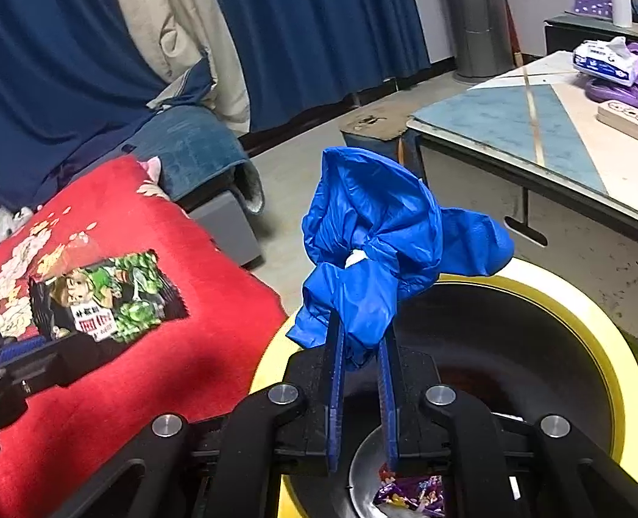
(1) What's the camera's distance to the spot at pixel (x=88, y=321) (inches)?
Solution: Maybe 5.7 in.
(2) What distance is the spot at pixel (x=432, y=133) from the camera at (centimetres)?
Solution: Around 69.7 cm.
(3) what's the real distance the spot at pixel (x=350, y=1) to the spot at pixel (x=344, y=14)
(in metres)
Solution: Just about 0.084 m.
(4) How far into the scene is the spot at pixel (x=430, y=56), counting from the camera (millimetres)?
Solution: Looks like 2042 mm.
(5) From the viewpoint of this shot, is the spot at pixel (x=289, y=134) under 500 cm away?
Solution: Yep.
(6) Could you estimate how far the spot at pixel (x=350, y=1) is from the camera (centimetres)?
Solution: It's about 166.8 cm away.
